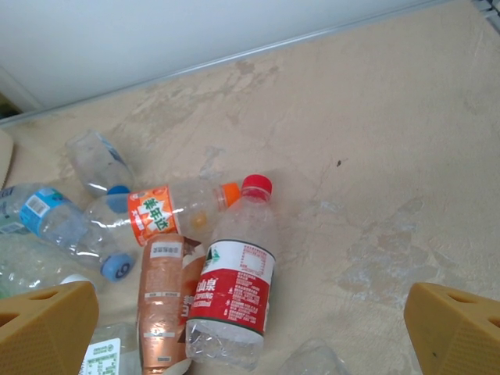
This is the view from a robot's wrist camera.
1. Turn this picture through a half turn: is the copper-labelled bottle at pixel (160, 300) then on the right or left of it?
Right.
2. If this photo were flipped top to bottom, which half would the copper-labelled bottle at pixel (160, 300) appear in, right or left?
Left.
